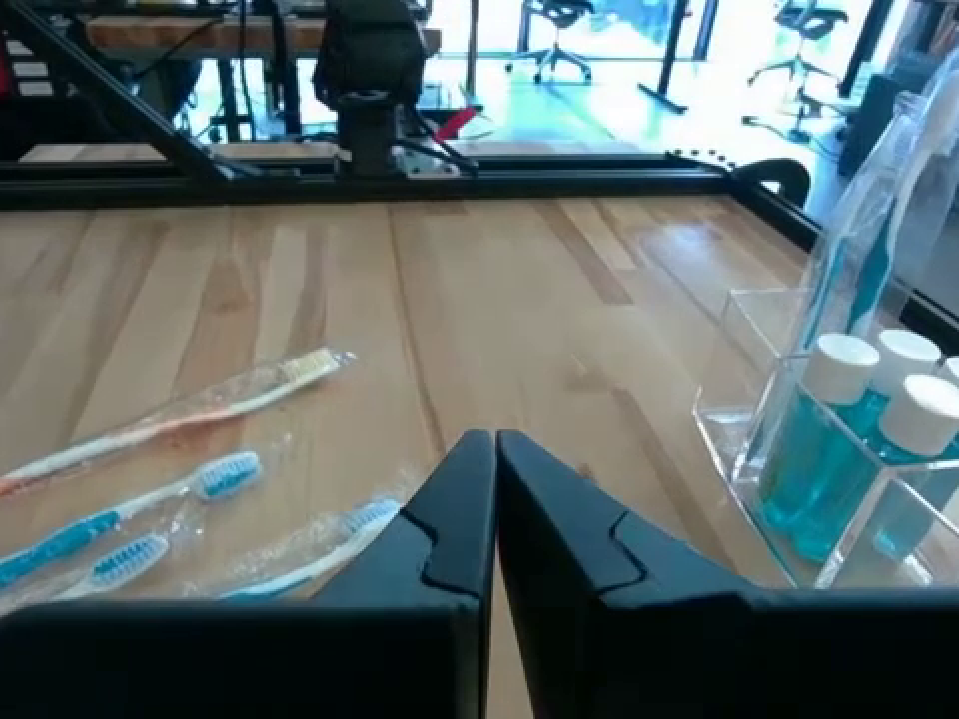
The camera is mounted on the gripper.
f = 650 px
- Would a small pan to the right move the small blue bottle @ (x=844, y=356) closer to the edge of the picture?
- No
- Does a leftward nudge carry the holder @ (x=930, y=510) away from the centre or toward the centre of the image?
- Toward the centre
